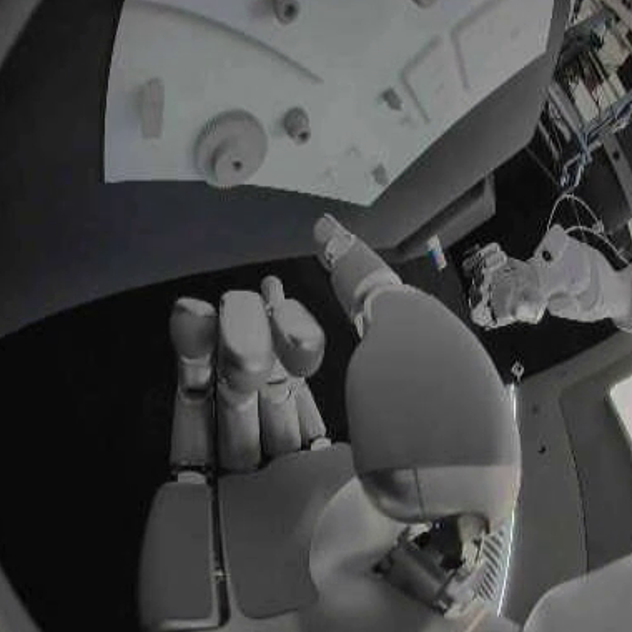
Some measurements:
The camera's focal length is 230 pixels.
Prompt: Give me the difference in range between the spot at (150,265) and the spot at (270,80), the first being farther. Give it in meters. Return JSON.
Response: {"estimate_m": 0.095}

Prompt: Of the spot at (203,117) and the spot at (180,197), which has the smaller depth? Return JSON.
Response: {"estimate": "spot at (203,117)"}

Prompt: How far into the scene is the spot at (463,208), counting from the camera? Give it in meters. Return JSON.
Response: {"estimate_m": 0.922}

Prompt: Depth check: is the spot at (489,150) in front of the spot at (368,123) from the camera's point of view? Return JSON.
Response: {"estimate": false}

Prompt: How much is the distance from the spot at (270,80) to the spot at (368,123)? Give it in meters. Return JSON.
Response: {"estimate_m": 0.125}

